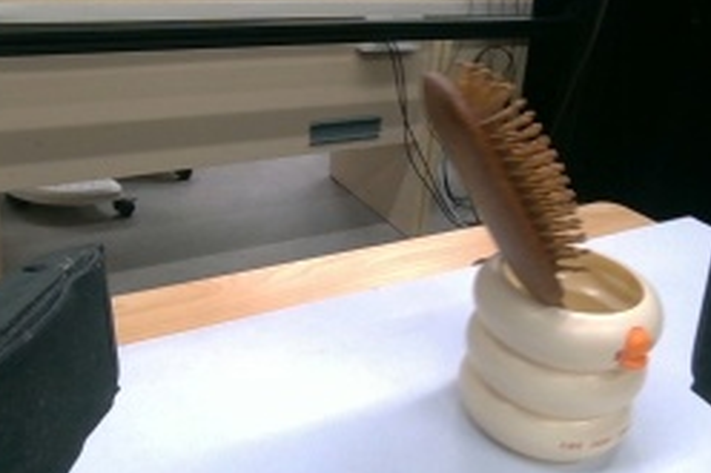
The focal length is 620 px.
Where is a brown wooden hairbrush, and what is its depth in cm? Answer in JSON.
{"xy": [488, 133], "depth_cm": 27.2}
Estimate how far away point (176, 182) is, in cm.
225.3
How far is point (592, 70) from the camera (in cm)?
144.9
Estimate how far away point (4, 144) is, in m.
1.324
